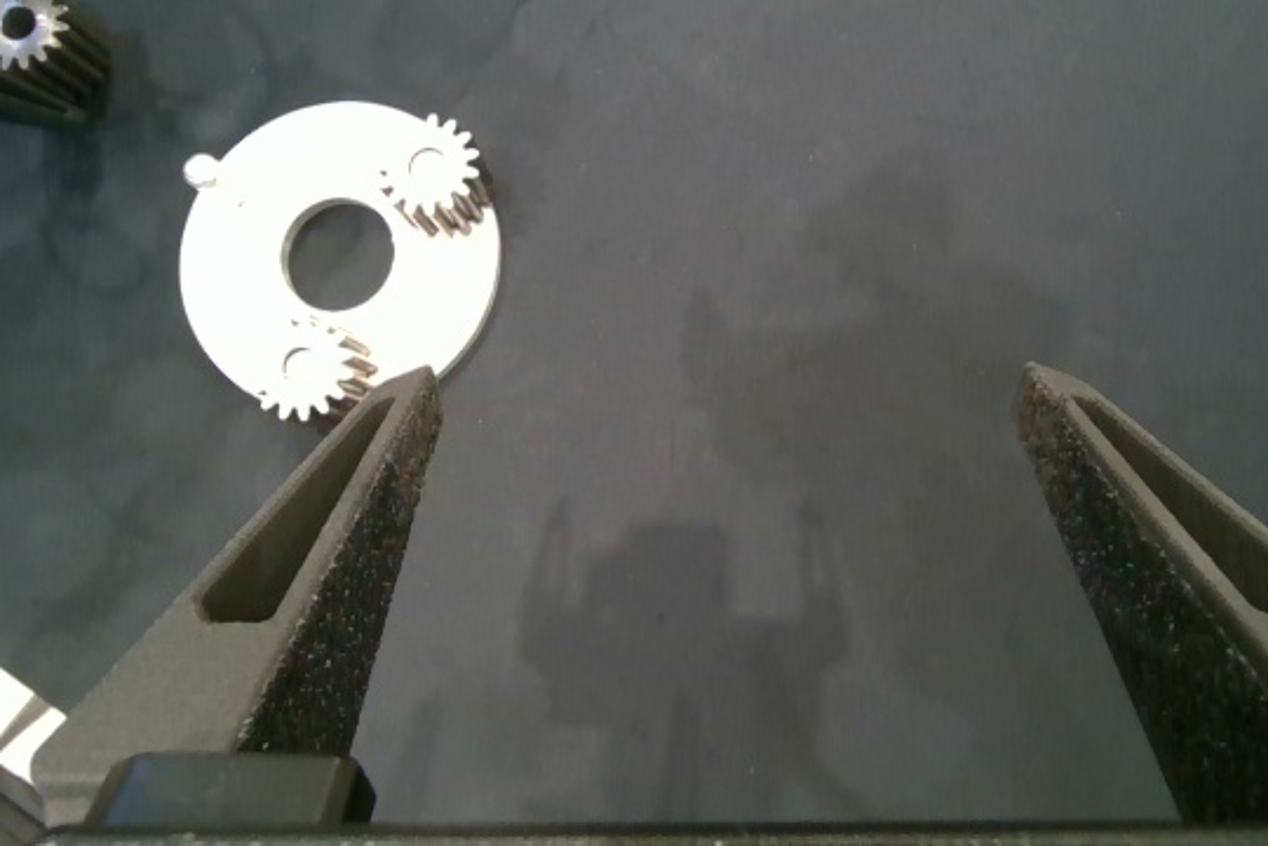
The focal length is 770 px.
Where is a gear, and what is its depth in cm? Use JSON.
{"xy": [435, 184], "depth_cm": 31.0}
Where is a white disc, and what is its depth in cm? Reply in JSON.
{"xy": [308, 163], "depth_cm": 33.3}
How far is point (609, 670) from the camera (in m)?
0.311
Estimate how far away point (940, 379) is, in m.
0.319
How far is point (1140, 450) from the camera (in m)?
0.102
